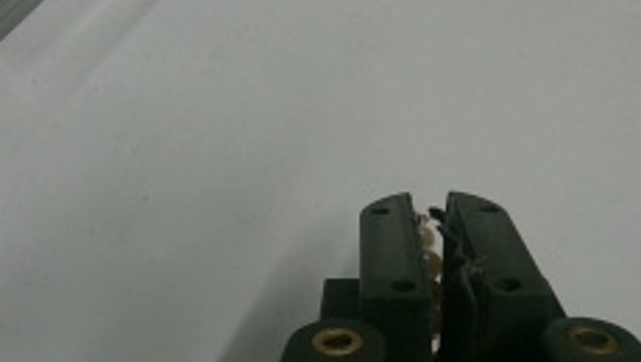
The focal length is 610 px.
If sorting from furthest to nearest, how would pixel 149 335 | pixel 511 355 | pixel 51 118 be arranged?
1. pixel 51 118
2. pixel 149 335
3. pixel 511 355

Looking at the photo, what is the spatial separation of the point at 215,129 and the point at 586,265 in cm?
9.5

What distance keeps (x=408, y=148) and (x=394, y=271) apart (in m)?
0.074

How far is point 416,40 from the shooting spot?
168 mm

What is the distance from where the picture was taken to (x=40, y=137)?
0.145 metres

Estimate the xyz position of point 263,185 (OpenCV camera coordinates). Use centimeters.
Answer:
(-1.3, 0.1, 14.3)

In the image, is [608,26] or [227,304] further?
[608,26]

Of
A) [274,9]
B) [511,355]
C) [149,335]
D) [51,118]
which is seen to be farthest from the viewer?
[274,9]

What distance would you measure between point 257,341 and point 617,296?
83mm

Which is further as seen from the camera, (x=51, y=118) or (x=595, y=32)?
(x=595, y=32)

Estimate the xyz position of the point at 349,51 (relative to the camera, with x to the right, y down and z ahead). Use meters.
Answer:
(0.008, -0.034, 0.164)

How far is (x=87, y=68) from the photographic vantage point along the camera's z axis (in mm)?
155

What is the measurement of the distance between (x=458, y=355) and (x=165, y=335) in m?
0.069

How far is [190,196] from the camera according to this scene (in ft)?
0.461

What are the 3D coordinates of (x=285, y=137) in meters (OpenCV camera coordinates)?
(-0.008, -0.010, 0.150)

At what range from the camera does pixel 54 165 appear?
0.465ft

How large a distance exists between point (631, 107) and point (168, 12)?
0.128m

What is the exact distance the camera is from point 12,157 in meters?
0.142

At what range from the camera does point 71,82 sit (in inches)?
6.03

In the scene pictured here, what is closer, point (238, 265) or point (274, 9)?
point (238, 265)

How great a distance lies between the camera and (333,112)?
154mm

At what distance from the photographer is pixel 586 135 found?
15.7 centimetres

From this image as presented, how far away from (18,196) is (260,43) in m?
0.069
